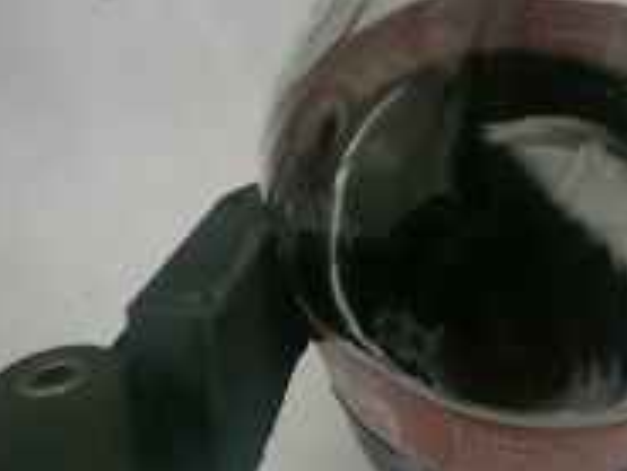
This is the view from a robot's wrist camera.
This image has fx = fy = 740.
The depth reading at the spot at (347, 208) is 7.5 cm.
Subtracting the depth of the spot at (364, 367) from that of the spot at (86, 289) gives 15.2 cm.
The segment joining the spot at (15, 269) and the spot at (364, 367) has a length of 18.4 cm.
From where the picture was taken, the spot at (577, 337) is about 6.8 cm away.
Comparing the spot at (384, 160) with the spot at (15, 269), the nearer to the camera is the spot at (384, 160).
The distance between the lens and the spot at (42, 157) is 25.9 cm.
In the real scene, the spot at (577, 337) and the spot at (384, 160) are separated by 2.5 cm, point to point.
